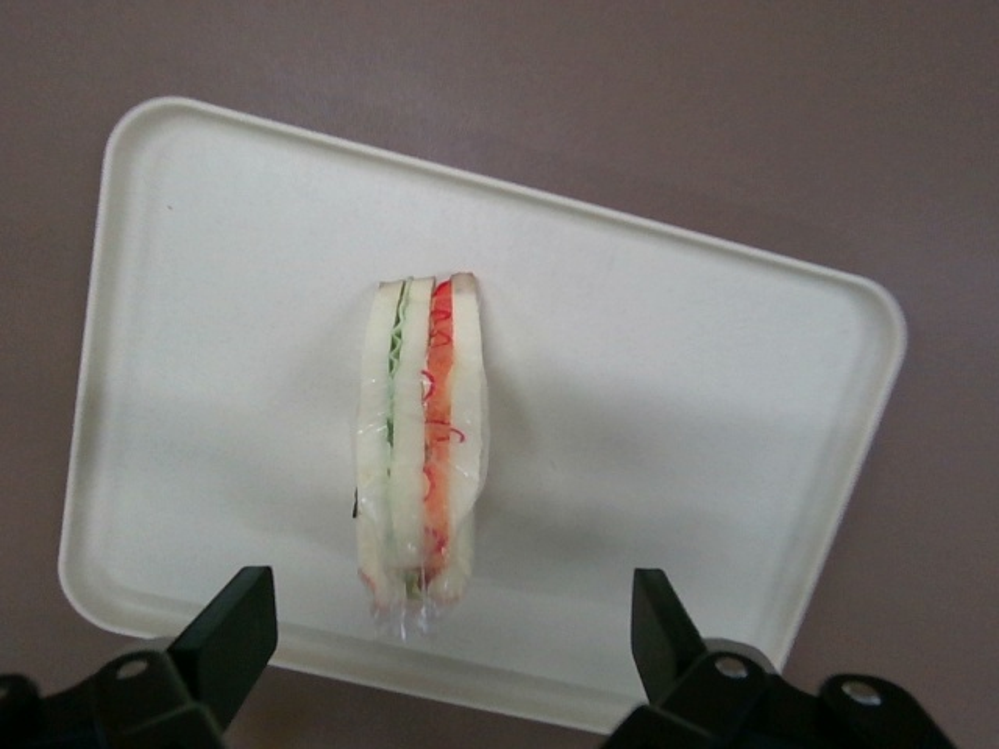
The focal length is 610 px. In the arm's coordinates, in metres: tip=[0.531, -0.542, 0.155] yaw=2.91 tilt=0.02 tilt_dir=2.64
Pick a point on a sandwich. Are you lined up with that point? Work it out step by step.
Sandwich: pixel (422, 442)
Spot straight below the gripper: (467, 496)
Offset right in the picture ≈ -0.017 m
Offset up in the picture ≈ 0.019 m
Picture right, in the arm's axes = (cos(yaw), sin(yaw)) = (cos(2.91), sin(2.91)) = (-0.973, 0.230)
Picture up, in the arm's axes = (-sin(yaw), cos(yaw)) = (-0.230, -0.973)
Move = offset right × picture right + offset up × picture up = -0.017 × (-0.973, 0.230) + 0.019 × (-0.230, -0.973) = (0.012, -0.022) m
New position = tip + move = (0.531, -0.542) + (0.012, -0.022) = (0.543, -0.564) m
Length of the move = √(0.012² + (-0.022)²) = 0.025 m
Lined up (within 0.02 m)? 0.025 ≥ 0.02, so no
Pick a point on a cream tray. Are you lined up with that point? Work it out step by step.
Cream tray: pixel (656, 406)
Spot straight below the gripper: (467, 496)
Offset right in the picture ≈ 0.093 m
Offset up in the picture ≈ 0.016 m
Picture right, in the arm's axes = (cos(yaw), sin(yaw)) = (cos(2.91), sin(2.91)) = (-0.973, 0.230)
Picture up, in the arm's axes = (-sin(yaw), cos(yaw)) = (-0.230, -0.973)
Move = offset right × picture right + offset up × picture up = 0.093 × (-0.973, 0.230) + 0.016 × (-0.230, -0.973) = (-0.094, 0.006) m
New position = tip + move = (0.531, -0.542) + (-0.094, 0.006) = (0.437, -0.536) m
Length of the move = √((-0.094)² + 0.006²) = 0.094 m
Lined up (within 0.02 m)? 0.094 ≥ 0.02, so no
